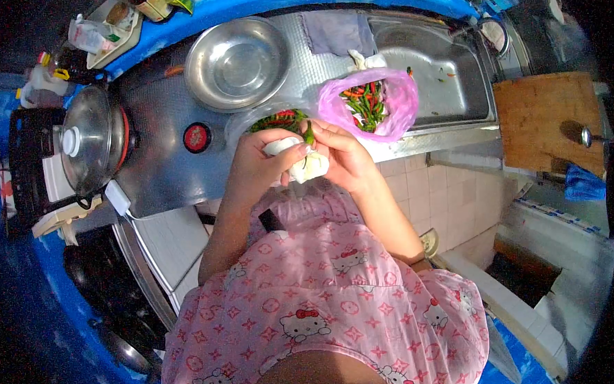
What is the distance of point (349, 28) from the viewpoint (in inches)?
18.73

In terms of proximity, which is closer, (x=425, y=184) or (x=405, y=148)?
(x=405, y=148)

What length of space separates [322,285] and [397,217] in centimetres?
16.0

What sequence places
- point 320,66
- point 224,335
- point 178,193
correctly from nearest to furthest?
point 224,335
point 320,66
point 178,193

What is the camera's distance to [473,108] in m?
0.672

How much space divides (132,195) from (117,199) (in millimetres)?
73

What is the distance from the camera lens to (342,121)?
0.480 m

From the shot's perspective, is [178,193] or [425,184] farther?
[425,184]

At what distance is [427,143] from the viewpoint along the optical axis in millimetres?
588

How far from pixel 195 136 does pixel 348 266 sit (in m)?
0.407

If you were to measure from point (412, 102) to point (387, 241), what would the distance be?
1.361 feet

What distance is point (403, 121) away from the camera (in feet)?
1.729

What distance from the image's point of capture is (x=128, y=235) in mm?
583

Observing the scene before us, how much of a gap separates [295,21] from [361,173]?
0.509m

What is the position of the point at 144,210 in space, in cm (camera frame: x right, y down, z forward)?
(-55.7, 6.4, 56.8)

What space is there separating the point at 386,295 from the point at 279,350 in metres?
0.137

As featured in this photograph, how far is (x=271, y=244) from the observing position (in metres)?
0.305

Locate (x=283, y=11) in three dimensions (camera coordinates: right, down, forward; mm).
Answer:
(-61, -520, 441)

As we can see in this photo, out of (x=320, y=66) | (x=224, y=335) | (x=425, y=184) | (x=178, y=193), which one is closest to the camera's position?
(x=224, y=335)

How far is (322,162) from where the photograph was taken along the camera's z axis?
24.6 centimetres

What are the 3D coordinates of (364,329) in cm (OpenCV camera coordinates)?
(6.2, 14.4, 18.3)

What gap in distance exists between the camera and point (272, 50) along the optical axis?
48.3 centimetres

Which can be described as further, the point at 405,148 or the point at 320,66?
the point at 405,148
